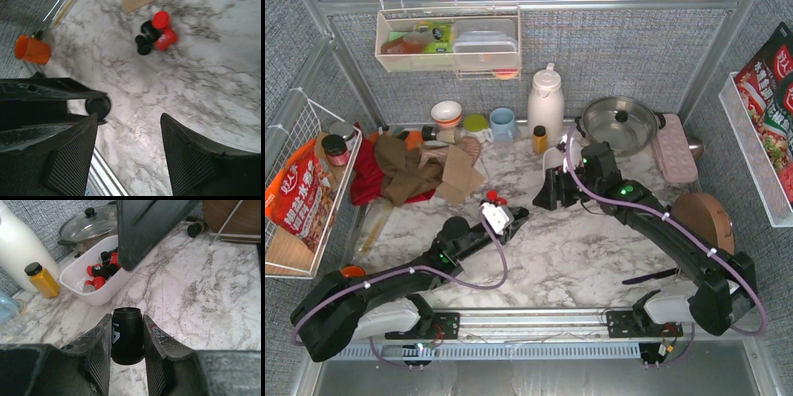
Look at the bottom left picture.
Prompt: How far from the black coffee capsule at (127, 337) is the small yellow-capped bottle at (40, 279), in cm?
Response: 39.3 cm or so.

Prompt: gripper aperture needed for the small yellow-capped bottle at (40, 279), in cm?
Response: The small yellow-capped bottle at (40, 279): about 5.5 cm.

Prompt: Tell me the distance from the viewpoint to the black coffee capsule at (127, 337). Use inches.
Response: Its depth is about 5.0 in.

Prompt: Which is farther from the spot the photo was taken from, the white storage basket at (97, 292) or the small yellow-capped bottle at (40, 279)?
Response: The small yellow-capped bottle is the farther one.

